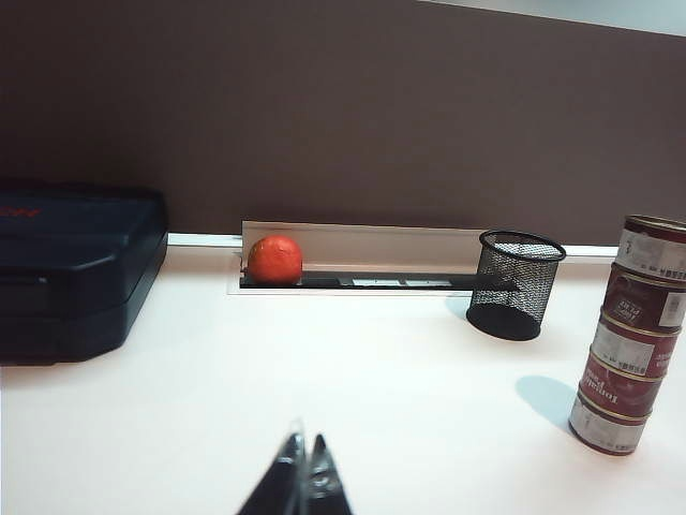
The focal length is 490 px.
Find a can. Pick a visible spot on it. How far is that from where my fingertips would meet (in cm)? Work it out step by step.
Where the fingertips would meet: pixel (304, 454), depth ≈ 9.5 cm
Can: pixel (654, 241), depth ≈ 32.9 cm
Forward = object depth - fingertip depth = 32.9 - 9.5 = 23.4 cm
Right of the fingertips ≈ 21.2 cm
Down from the fingertips ≈ -4.9 cm
Straight-line distance = sqrt(forward^2 + right^2 + down^2) = sqrt(23.4^2 + 21.2^2 + (-4.9)^2) = 32.0 cm
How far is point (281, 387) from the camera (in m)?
0.42
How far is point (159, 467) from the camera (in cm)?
32.6
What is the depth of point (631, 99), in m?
0.71
